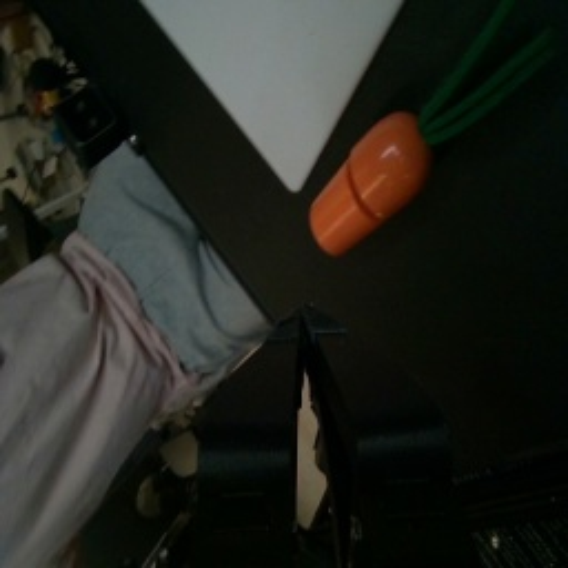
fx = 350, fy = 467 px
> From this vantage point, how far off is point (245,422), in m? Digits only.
0.074
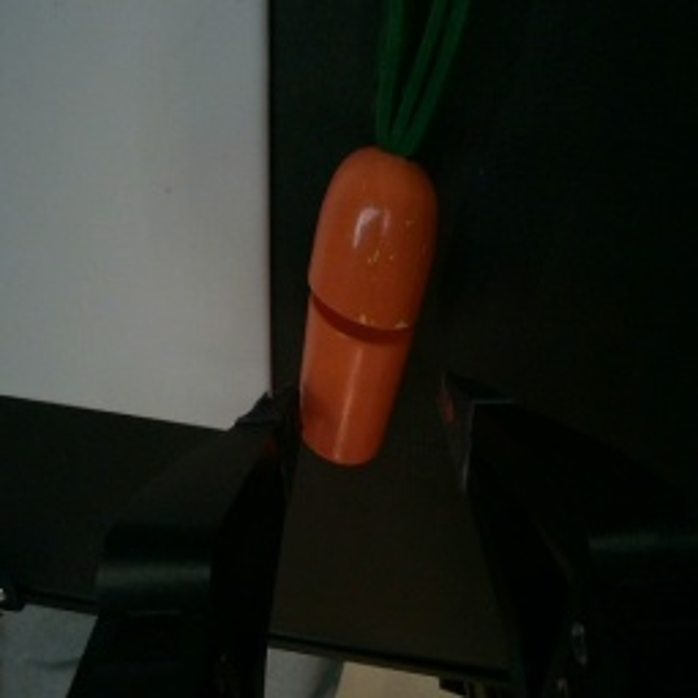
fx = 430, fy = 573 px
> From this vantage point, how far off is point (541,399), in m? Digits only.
0.160
